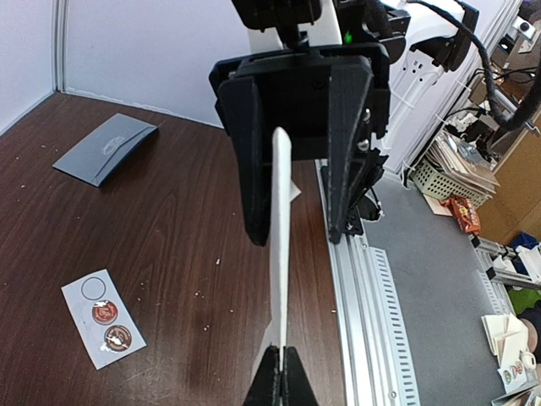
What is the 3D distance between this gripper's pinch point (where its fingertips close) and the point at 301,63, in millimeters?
134

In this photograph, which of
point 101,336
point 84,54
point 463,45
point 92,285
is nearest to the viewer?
point 101,336

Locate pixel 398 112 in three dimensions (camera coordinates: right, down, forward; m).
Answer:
(0.203, -0.168, 0.432)

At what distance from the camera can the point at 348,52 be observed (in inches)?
5.32

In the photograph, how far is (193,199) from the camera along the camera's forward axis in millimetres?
458

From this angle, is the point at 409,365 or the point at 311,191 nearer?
the point at 409,365

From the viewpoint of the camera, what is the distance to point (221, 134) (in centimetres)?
62.3

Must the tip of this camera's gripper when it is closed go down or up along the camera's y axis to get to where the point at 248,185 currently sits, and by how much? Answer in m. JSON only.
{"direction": "up", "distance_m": 0.064}

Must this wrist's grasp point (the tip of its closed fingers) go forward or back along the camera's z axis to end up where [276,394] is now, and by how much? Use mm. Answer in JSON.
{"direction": "back", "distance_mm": 25}

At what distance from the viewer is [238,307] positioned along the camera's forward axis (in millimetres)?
355

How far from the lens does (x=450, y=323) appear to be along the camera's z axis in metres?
0.45

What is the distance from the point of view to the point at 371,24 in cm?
19.4

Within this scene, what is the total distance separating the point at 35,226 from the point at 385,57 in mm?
459

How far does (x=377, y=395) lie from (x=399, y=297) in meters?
0.19

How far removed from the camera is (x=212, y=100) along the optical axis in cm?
65.6

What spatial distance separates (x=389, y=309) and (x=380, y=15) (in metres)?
0.42

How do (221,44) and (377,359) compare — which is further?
(221,44)

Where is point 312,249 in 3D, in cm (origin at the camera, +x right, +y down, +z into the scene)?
(5.7, 6.4, 47.3)

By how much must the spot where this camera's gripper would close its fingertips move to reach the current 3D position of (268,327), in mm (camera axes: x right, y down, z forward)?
(-14, 96, 254)

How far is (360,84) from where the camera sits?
11.7 cm

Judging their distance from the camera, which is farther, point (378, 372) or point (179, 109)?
point (179, 109)

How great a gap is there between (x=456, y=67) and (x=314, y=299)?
0.44m

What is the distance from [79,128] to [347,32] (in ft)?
1.78

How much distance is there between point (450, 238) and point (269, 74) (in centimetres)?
71.8

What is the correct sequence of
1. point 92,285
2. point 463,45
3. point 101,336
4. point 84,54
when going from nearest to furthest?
point 101,336
point 92,285
point 463,45
point 84,54

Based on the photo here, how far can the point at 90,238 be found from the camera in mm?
338

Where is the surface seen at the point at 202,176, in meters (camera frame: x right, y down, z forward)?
(-0.137, -0.064, 0.503)
